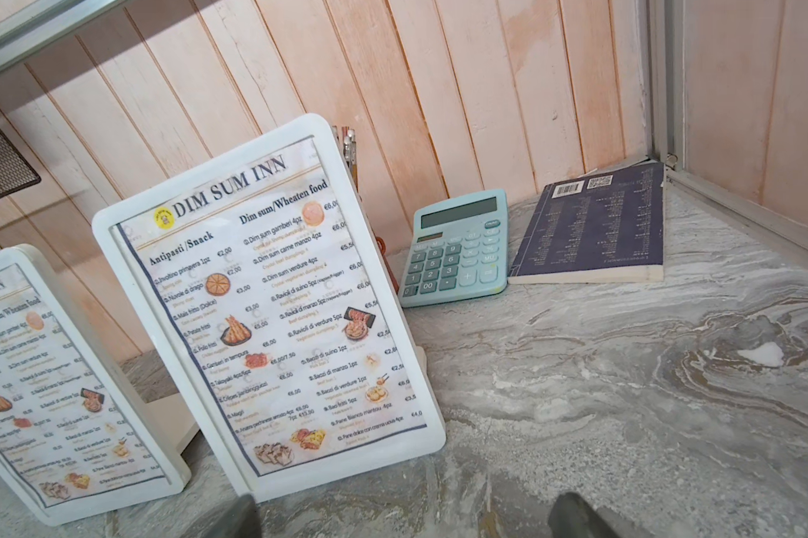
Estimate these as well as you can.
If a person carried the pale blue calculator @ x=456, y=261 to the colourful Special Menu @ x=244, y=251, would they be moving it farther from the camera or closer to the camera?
closer
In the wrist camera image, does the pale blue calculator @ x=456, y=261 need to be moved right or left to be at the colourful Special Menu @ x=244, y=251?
left
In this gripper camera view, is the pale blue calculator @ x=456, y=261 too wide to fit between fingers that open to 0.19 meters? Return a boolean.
false
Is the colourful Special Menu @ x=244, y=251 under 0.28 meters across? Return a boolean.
true
